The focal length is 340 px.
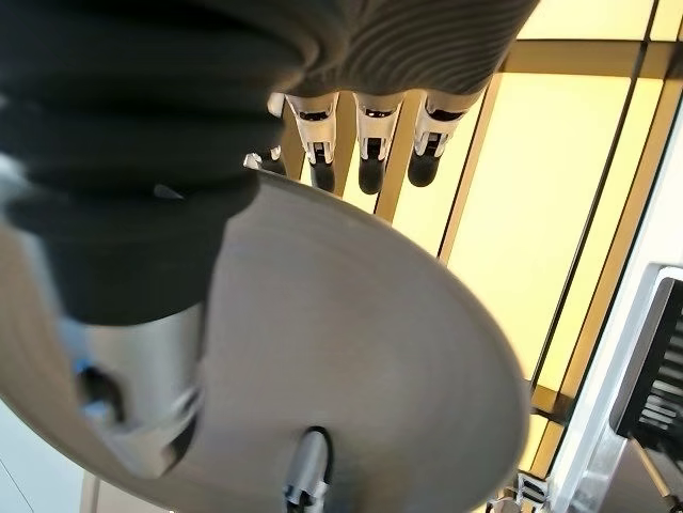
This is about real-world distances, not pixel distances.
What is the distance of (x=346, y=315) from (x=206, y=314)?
0.07m

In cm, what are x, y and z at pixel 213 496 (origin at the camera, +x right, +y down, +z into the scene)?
(-6.8, 13.7, 20.7)

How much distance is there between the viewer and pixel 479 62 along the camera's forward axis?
83 millimetres

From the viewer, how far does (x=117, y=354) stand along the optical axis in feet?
0.23

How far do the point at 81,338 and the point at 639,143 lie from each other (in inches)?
37.27

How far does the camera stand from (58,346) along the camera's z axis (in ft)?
0.54

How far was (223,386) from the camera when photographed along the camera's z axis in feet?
0.59

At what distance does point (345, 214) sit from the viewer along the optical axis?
94mm

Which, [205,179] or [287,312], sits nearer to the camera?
[205,179]

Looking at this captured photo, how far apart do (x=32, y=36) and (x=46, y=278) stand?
3.9cm

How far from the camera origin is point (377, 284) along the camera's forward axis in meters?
0.12

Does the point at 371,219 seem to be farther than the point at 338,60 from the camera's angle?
Yes

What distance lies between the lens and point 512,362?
121 millimetres

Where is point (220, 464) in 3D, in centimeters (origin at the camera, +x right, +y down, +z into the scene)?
(-6.3, 11.6, 20.4)

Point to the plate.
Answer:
(374,354)

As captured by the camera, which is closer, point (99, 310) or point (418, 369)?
point (99, 310)

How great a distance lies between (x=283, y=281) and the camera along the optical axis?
0.13 meters

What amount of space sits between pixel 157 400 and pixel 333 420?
125 mm
